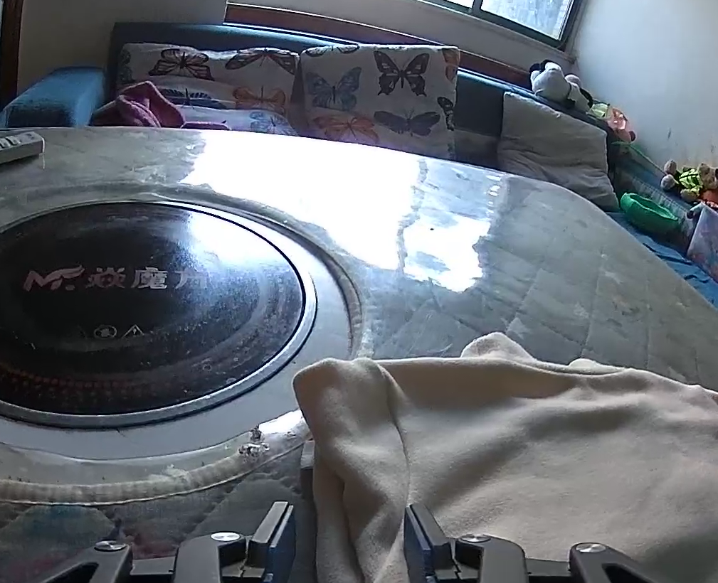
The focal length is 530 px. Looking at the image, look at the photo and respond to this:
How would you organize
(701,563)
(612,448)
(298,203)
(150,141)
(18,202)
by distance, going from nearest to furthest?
(701,563) < (612,448) < (18,202) < (298,203) < (150,141)

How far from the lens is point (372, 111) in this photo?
1830 mm

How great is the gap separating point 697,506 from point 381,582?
0.512 feet

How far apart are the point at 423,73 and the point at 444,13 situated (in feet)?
3.14

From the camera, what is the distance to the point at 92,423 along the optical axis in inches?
7.58

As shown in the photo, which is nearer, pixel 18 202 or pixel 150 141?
pixel 18 202

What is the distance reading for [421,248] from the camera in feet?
1.35

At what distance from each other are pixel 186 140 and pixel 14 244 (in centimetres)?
27.2

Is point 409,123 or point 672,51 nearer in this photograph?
point 409,123

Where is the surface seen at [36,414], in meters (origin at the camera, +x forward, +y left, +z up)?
(0.188, 0.135, -0.046)

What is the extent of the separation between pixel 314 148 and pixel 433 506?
1.593ft

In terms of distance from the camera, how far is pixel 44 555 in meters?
0.14

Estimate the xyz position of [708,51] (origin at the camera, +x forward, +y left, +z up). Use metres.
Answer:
(1.949, -1.643, 1.244)

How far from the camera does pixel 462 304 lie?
1.135 ft

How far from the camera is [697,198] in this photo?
2.00m

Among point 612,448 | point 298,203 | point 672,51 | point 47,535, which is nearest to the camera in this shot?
point 47,535

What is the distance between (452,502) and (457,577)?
0.273 ft

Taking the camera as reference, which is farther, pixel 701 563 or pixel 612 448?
pixel 612 448

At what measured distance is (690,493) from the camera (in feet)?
0.65

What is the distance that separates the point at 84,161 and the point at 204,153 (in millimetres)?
119

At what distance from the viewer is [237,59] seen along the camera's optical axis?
161.5cm

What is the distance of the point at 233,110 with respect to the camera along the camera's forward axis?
1591 mm

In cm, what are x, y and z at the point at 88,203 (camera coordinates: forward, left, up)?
(36.1, 20.1, 7.4)
